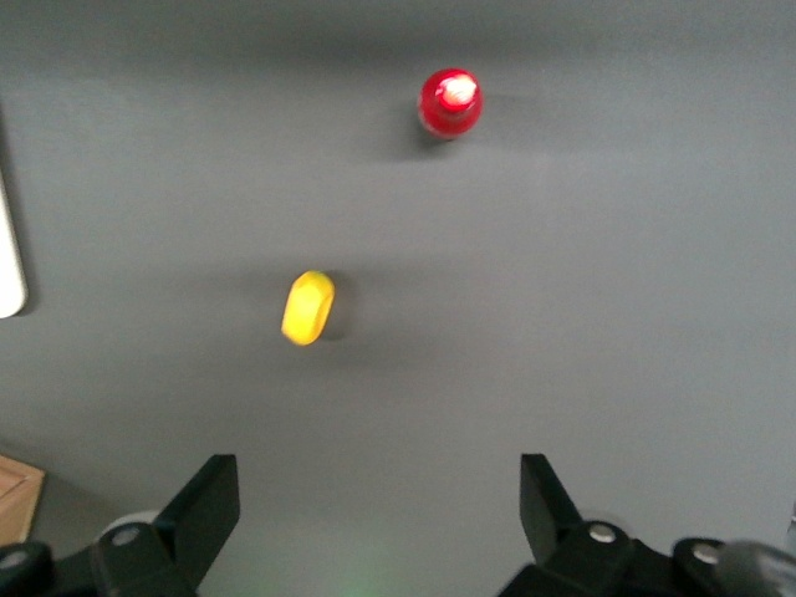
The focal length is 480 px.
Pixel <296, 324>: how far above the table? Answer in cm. Roughly 4.1 cm.
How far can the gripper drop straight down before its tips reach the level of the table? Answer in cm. Roughly 38.4 cm.
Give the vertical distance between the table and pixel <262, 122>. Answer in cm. Roughly 0.0 cm.
